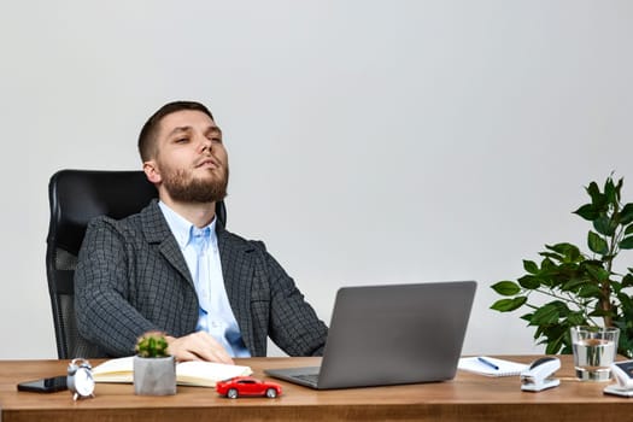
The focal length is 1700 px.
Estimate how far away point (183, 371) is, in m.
3.125
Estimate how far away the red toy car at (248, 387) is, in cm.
297.0
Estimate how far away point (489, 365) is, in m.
3.334
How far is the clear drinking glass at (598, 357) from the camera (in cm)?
321.9
